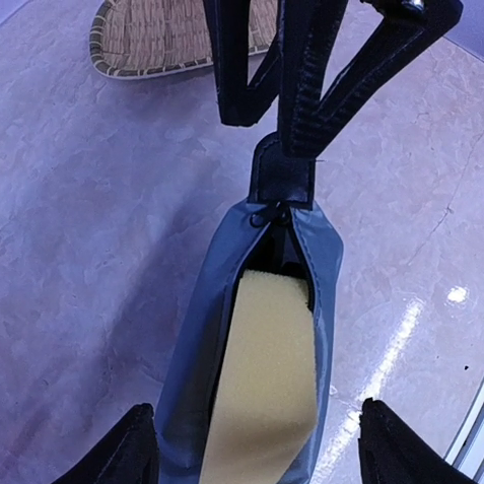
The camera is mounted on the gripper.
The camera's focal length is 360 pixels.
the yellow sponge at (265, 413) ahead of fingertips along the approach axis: 1.1 cm
